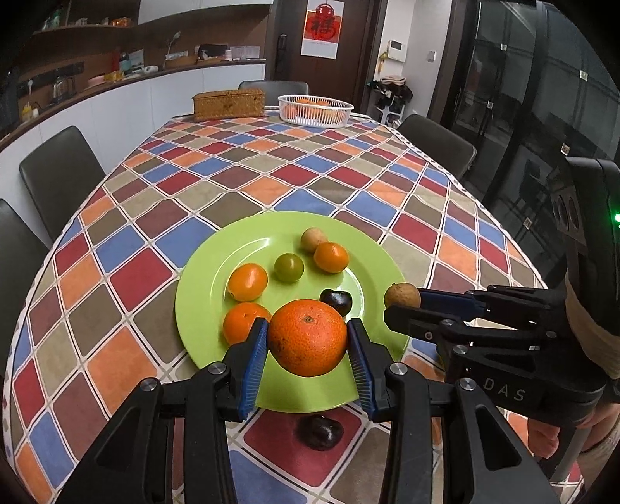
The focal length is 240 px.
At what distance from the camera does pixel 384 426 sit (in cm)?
15.0

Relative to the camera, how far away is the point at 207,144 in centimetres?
49.6

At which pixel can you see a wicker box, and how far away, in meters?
(229, 104), 0.649 meters

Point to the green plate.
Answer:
(217, 279)

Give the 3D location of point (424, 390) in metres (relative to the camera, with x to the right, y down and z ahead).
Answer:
(0.039, 0.042, 0.064)

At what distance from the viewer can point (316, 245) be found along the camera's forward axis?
24.5cm

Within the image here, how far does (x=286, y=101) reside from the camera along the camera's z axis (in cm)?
61.5

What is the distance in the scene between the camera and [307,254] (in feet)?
0.854

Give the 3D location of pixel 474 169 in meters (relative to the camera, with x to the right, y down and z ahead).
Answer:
(1.175, -0.665, 1.276)

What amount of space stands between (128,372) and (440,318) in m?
0.243

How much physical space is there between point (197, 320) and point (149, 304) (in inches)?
2.75

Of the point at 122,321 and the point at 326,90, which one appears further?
the point at 326,90

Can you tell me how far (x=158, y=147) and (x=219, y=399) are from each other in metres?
0.666

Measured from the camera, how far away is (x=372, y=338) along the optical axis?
193 millimetres

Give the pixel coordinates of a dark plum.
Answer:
(336,301)

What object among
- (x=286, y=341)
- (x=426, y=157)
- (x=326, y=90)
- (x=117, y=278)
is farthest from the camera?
(x=326, y=90)

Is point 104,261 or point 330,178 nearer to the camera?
point 104,261

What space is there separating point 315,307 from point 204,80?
1.917 m

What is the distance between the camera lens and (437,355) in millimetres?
196

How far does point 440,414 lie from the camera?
62 mm
